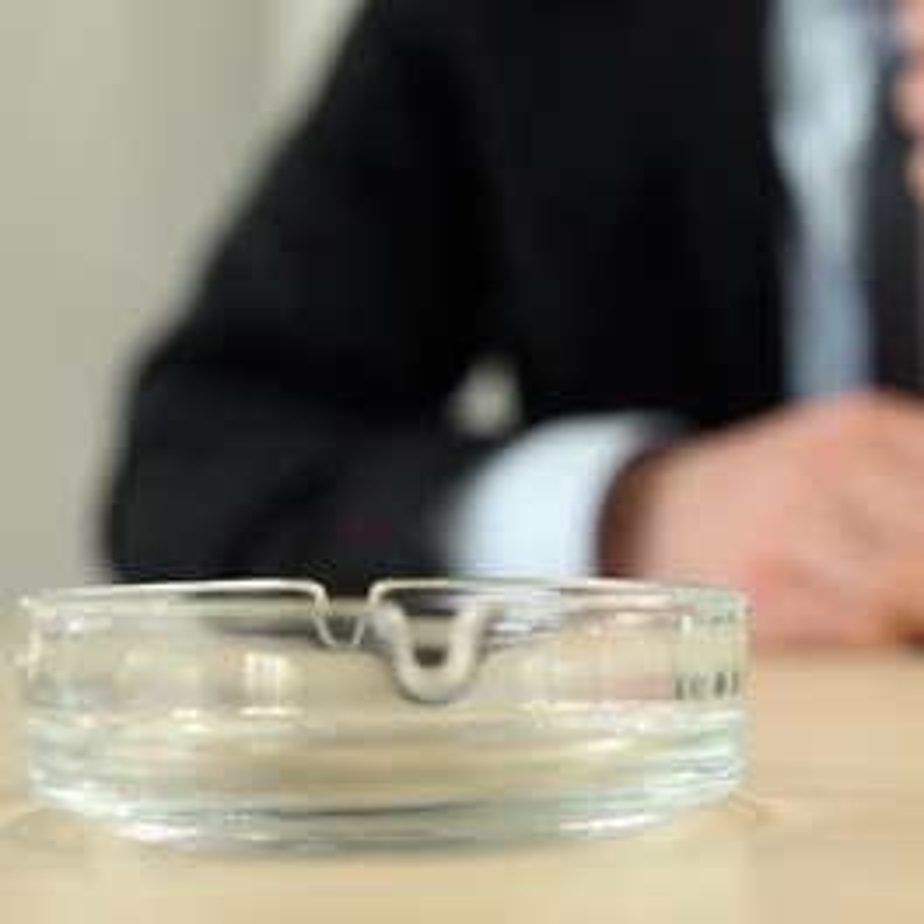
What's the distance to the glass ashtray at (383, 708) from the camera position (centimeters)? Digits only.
49

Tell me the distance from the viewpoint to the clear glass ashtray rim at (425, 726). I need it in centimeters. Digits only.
49

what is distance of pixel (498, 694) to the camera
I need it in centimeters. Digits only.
49

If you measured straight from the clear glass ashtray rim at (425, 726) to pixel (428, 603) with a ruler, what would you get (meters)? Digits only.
0.03

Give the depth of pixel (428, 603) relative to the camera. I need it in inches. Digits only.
20

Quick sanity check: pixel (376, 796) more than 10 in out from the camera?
yep

